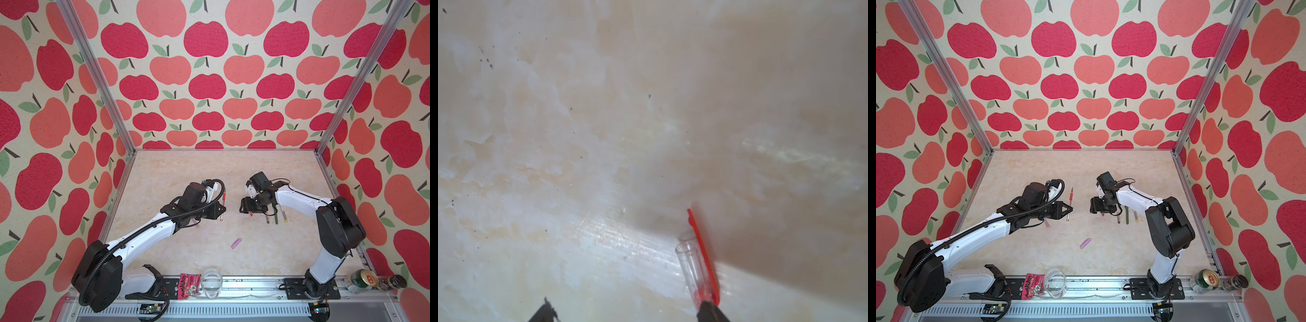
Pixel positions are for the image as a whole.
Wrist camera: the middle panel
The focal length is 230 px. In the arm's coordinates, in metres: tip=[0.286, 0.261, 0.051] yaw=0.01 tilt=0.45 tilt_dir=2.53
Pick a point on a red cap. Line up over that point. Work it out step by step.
Red cap: pixel (699, 269)
Going straight down, the gripper lands at: (649, 264)
Offset right in the image: about 0.026 m
Offset up in the image: about 0.003 m
Image right, in the arm's axes = (cos(yaw), sin(yaw)) = (cos(0.01), sin(0.01)) = (1.000, 0.010)
Image up, in the arm's axes = (-sin(yaw), cos(yaw)) = (-0.010, 1.000)
Move = offset right * image right + offset up * image up = 0.026 * (1.000, 0.010) + 0.003 * (-0.010, 1.000) = (0.026, 0.003) m
Target = tip + move = (0.286, 0.261) + (0.026, 0.003) = (0.312, 0.264) m
Length of the move = sqrt(0.026^2 + 0.003^2) = 0.026 m
Lined up to begin with (within 0.02 m)? 0.026 >= 0.02, so no
